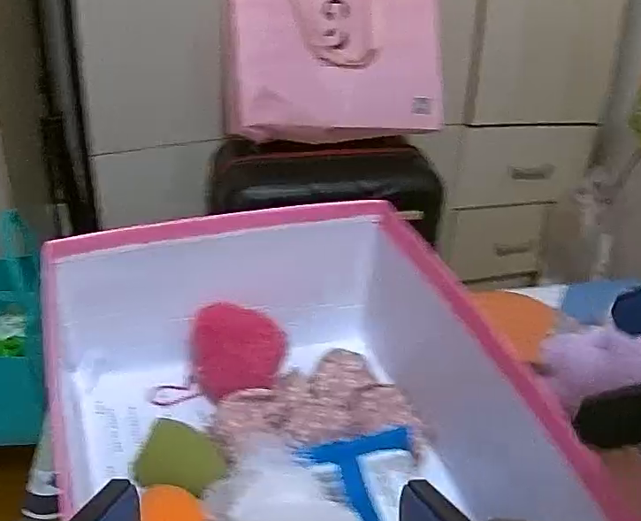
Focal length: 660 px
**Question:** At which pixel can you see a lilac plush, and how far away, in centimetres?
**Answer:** (608,359), 38.7 centimetres

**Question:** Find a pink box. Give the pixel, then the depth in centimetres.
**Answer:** (440,339), 35.7 centimetres

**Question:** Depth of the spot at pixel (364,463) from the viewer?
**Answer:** 33.0 centimetres

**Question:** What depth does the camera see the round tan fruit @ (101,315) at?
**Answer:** The camera can't see the round tan fruit from here.

